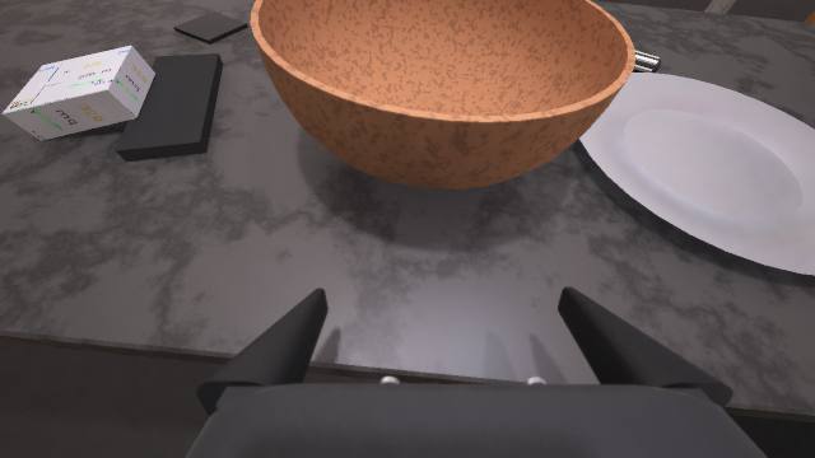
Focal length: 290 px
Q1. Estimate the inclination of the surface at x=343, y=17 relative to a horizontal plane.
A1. Approximately 73 deg.

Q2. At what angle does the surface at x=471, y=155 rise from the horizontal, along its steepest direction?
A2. Approximately 83 deg.

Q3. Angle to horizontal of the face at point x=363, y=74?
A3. Approximately 40 deg.

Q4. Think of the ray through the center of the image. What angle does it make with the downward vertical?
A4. Approximately 35 deg.

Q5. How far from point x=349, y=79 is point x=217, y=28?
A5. Approximately 214 millimetres.

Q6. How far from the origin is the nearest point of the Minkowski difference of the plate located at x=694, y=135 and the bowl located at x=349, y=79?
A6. Approximately 41 millimetres.

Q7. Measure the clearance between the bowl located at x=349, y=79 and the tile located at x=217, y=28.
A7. Approximately 178 millimetres.

